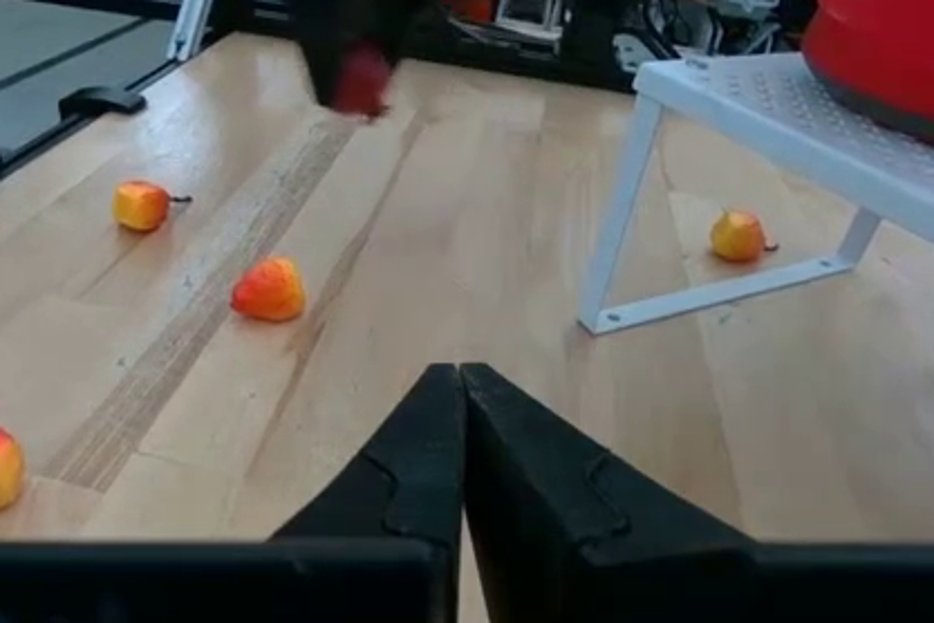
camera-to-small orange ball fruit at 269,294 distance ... 34.7 cm.
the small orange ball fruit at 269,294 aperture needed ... 3.2 cm.
